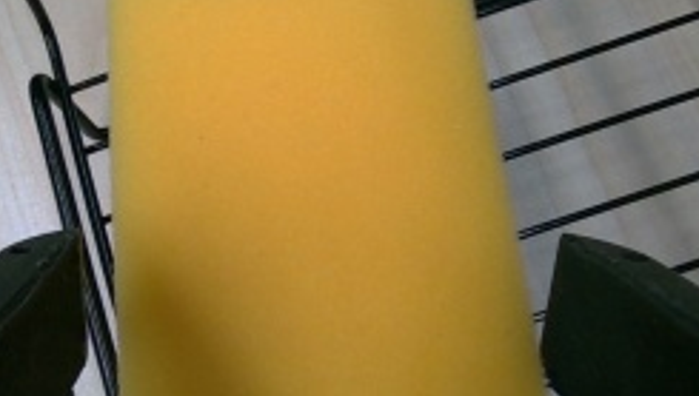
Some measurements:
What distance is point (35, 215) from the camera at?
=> about 17.3 cm
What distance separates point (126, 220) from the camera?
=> about 10.4 cm
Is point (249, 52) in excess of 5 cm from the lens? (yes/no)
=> yes
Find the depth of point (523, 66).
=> about 19.1 cm
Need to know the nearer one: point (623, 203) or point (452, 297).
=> point (452, 297)
